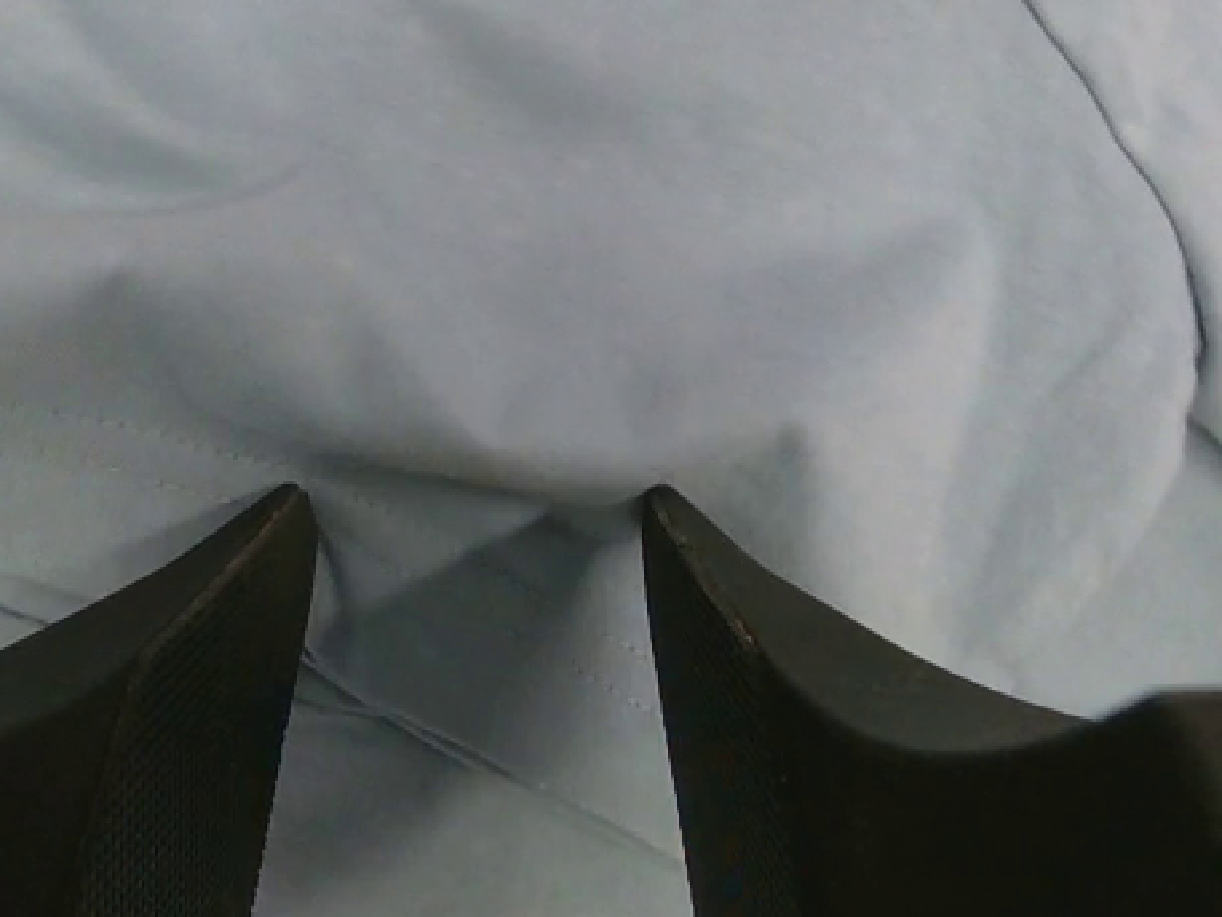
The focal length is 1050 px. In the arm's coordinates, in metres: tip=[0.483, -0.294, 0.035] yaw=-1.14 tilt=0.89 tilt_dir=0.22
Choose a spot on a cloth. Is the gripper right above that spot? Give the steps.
Cloth: pixel (487, 135)
Where the gripper would land: (468, 507)
Error right in the picture: about 0.004 m
Error up in the picture: about 0.053 m
Picture right, in the arm's axes = (cos(yaw), sin(yaw)) = (cos(-1.14), sin(-1.14)) = (0.418, -0.909)
Picture up, in the arm's axes = (-sin(yaw), cos(yaw)) = (0.909, 0.418)
Move = error right * picture right + error up * picture up = 0.004 * (0.418, -0.909) + 0.053 * (0.909, 0.418) = (0.050, 0.019) m
Target = tip + move = (0.483, -0.294) + (0.050, 0.019) = (0.533, -0.275) m
Distance to move = sqrt(0.050^2 + 0.019^2) = 0.053 m
Lined up (within 0.02 m)? 0.053 >= 0.02, so no
